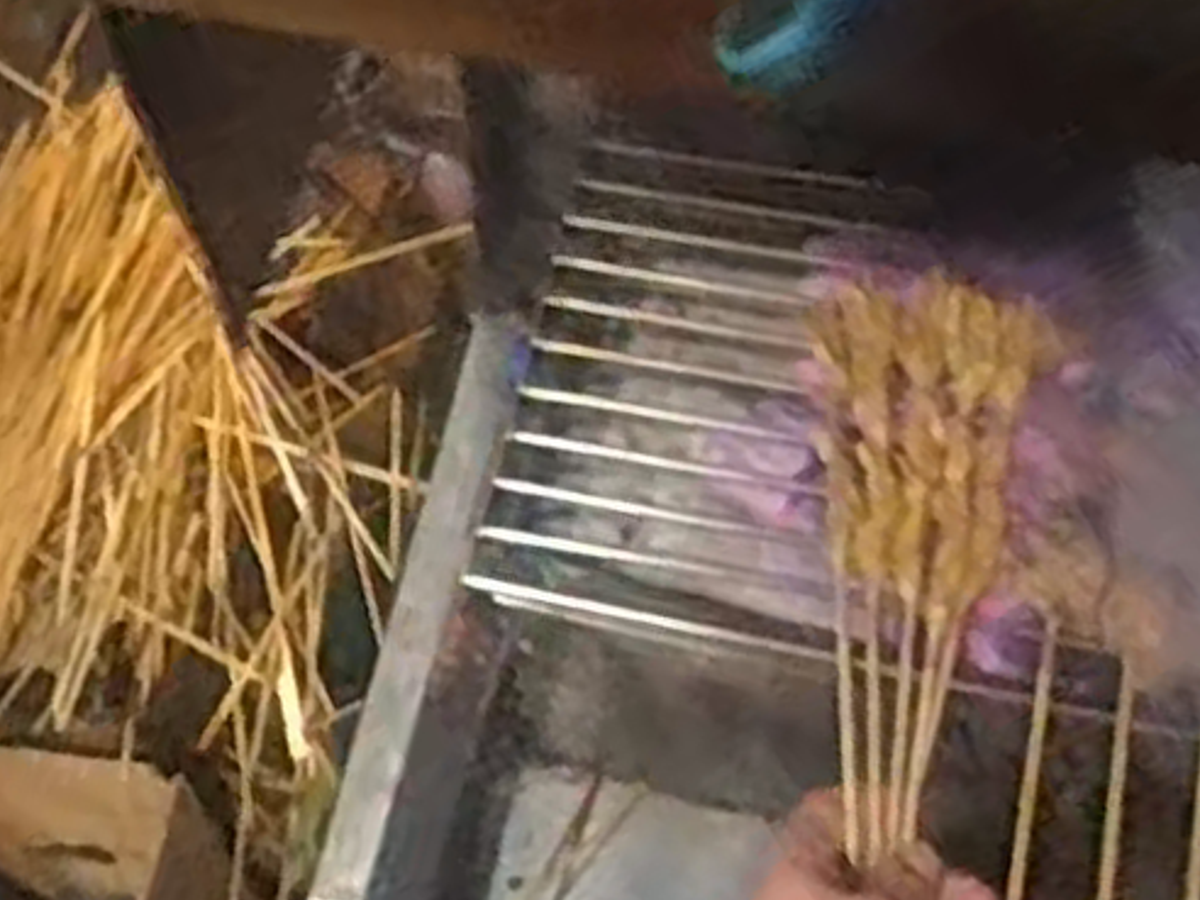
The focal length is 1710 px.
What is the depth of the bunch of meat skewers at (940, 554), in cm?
70.8
